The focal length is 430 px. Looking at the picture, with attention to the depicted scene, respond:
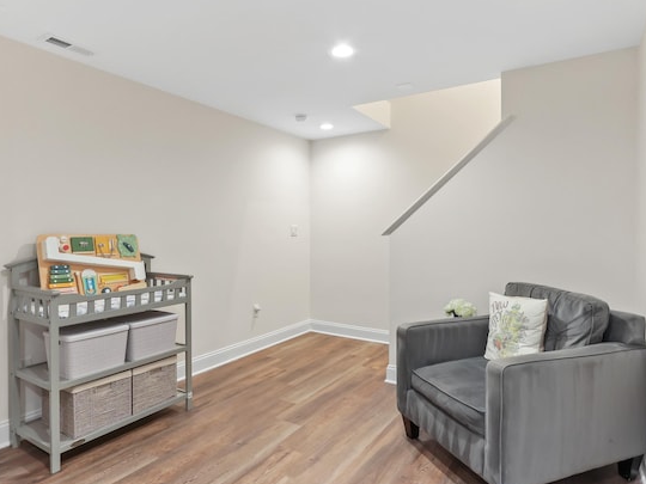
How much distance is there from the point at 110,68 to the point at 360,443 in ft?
9.36

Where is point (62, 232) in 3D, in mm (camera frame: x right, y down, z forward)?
(-1620, -59, 2616)

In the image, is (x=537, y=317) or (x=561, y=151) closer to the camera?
(x=537, y=317)

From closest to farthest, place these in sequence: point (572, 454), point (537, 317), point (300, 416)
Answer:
point (572, 454) < point (537, 317) < point (300, 416)

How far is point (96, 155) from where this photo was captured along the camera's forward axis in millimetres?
2826

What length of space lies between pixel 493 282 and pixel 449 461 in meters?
1.26

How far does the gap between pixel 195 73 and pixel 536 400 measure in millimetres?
2768

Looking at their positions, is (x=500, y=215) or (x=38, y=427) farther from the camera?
(x=500, y=215)

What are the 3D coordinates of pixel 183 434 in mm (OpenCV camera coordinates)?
(-829, 1144, 2514)

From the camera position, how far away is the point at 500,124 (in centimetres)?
300

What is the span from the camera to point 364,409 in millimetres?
2876

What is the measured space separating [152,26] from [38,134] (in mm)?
977

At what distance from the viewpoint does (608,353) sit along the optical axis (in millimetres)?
1930

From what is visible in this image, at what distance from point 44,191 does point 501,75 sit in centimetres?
309

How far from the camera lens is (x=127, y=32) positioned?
2.31m

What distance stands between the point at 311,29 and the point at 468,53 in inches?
40.1

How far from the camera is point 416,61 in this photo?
2.77 m

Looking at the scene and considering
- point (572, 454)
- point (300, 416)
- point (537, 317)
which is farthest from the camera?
point (300, 416)

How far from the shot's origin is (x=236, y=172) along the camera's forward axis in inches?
157

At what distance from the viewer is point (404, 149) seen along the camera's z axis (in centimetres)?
443

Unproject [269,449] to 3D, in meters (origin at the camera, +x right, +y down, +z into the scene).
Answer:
(-0.29, 1.15, 2.35)

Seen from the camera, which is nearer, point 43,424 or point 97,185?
point 43,424

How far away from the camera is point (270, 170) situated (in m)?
4.41
